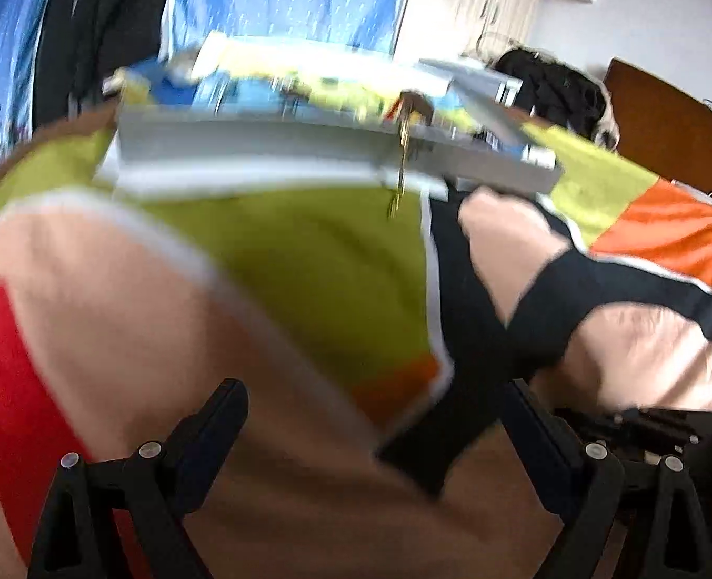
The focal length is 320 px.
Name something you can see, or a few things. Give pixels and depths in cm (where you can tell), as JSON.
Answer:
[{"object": "hanging gold chain", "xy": [403, 158]}, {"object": "tray", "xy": [264, 137], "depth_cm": 15.4}]

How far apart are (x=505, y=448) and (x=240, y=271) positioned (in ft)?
0.54

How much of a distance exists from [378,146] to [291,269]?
9.2 centimetres

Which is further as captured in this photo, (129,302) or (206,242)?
(206,242)

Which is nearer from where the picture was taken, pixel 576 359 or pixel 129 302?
pixel 129 302

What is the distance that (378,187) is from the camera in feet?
0.61

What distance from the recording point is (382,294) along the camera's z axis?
0.16m

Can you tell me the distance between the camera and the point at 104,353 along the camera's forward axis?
0.326 feet

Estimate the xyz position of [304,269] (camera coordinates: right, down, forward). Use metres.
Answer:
(-0.024, -0.009, 0.148)

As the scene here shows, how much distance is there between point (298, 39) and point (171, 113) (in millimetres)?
773

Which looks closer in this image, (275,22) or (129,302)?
(129,302)

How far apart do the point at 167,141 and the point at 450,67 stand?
0.94m

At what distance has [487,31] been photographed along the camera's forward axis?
0.85 meters

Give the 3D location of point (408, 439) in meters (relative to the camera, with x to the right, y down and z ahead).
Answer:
(0.024, 0.070, 0.139)

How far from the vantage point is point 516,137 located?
283 millimetres

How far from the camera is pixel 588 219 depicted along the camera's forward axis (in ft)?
0.97

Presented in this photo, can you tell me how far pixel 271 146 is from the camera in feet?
0.53

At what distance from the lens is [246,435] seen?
0.371 ft
